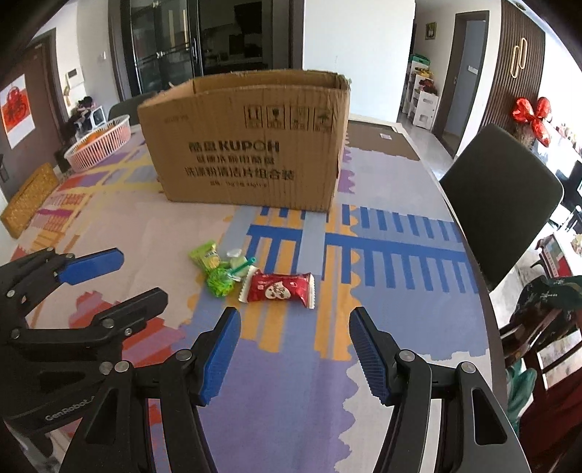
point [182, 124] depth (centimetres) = 20
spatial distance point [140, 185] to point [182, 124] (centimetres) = 21
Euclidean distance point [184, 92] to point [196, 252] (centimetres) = 25
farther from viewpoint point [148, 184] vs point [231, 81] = point [148, 184]
